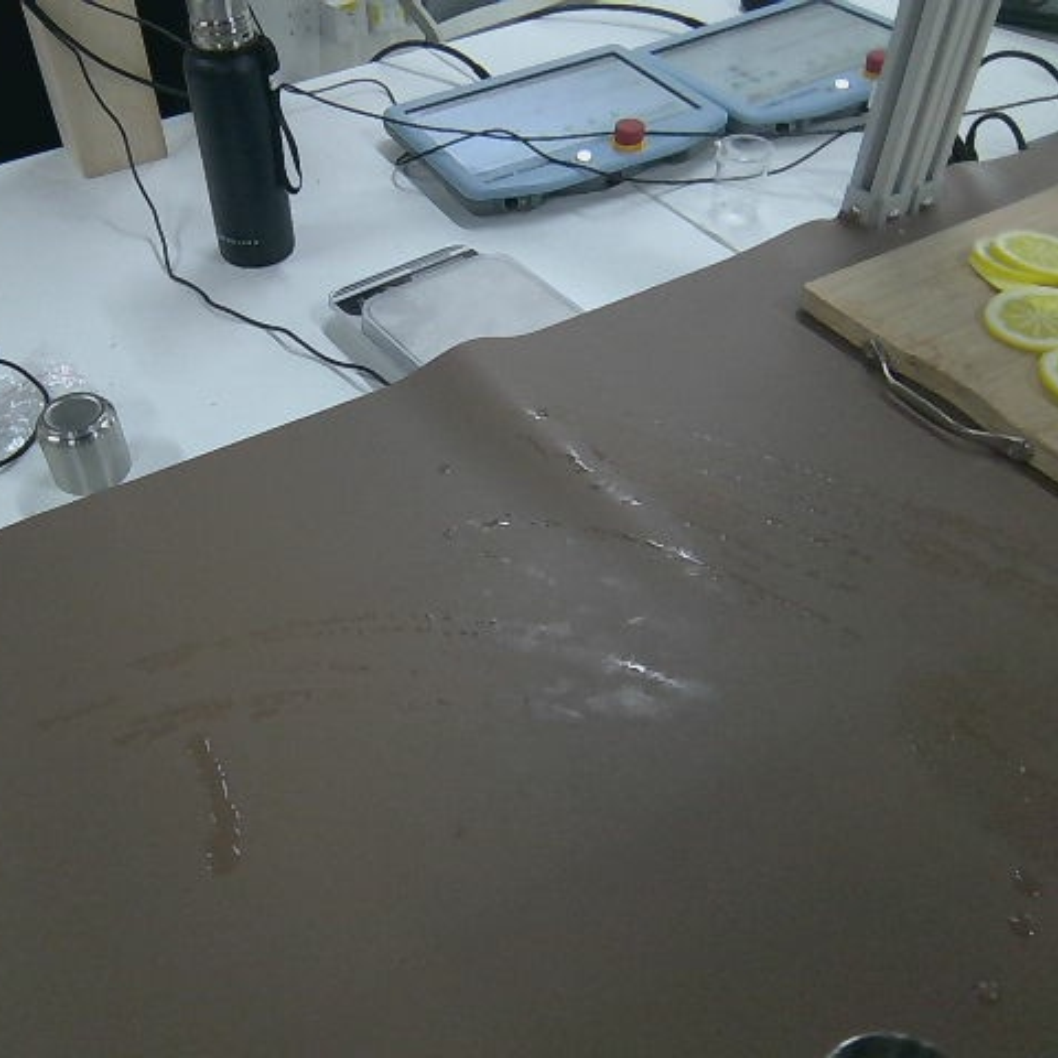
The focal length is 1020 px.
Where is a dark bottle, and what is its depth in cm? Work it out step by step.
Pixel: (230, 60)
Edge pixels: (199, 136), (280, 128)
Span in the image = √((280 - 199)² + (136 - 128)²) = 81 px
Actual span ≈ 6.8 cm
Depth = focal length · actual span / span in the image = 1020 · 6.8 / 81 = 85.6 cm
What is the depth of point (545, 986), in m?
0.38
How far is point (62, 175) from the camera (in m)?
1.08
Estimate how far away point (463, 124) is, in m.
1.04
